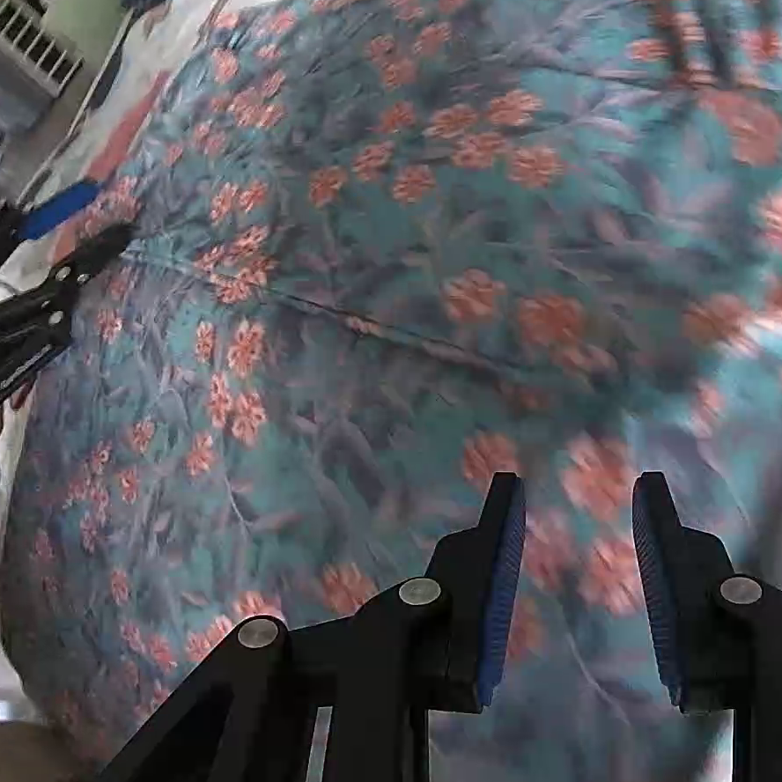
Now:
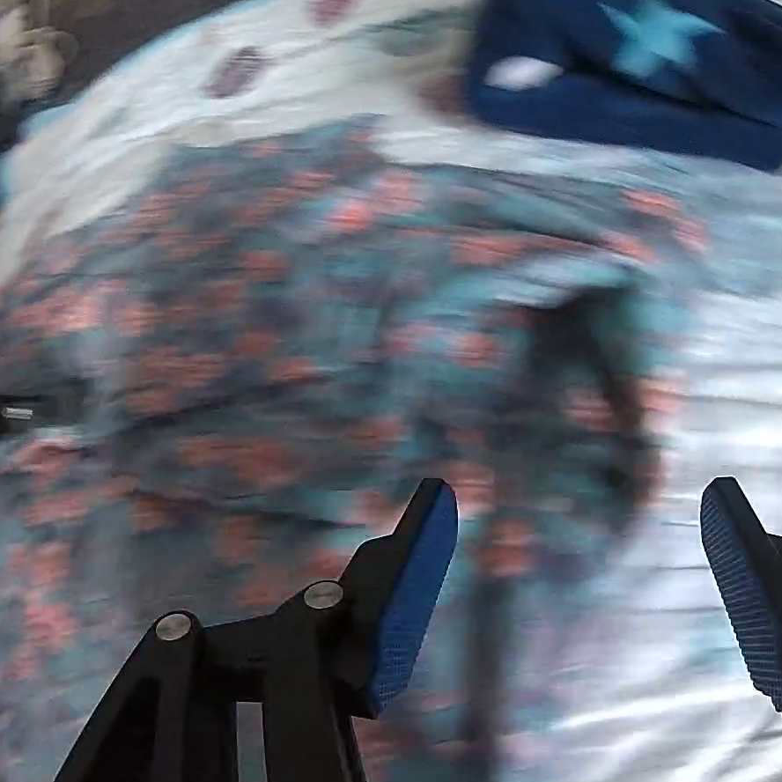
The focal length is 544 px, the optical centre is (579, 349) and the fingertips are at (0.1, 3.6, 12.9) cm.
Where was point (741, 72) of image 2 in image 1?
out of view
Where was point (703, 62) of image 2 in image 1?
out of view
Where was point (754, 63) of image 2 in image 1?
out of view
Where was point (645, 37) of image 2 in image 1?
out of view
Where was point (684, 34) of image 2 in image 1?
out of view
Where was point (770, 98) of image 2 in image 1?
out of view
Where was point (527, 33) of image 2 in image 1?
out of view
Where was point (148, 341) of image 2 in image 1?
[380, 106]
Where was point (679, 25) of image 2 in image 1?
out of view
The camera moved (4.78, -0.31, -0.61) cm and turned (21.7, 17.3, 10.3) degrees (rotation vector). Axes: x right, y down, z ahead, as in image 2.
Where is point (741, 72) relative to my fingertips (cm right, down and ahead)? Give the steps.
In image 1: out of view, so can't triangulate
Depth by eye ≈ 23.5 cm
Right of the camera ≈ 8.0 cm
Down from the camera ≈ -13.7 cm
From the fingertips = (right, down, depth) - fingertips = (8.0, -13.7, 23.5) - (0.1, 3.6, 12.9) = (7.9, -17.3, 10.6) cm
Between the fingers? no
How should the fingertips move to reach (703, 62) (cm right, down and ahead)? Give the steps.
In image 1: out of view, so can't triangulate
Depth by eye ≈ 23.5 cm
Right of the camera ≈ 6.1 cm
Down from the camera ≈ -14.1 cm
From the fingertips = (right, down, depth) - fingertips = (6.1, -14.1, 23.5) - (0.1, 3.6, 12.9) = (6.0, -17.7, 10.6) cm
Between the fingers? no
